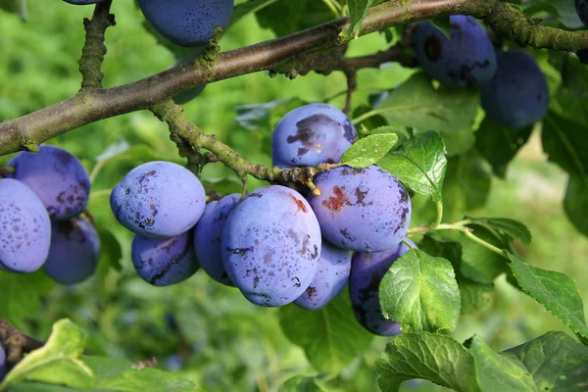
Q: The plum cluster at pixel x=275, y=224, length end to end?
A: 11.0 centimeters.
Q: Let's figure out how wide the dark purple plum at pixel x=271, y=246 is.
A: 3.6 centimeters wide.
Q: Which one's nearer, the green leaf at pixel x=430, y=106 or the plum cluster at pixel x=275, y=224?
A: The closer one is the plum cluster.
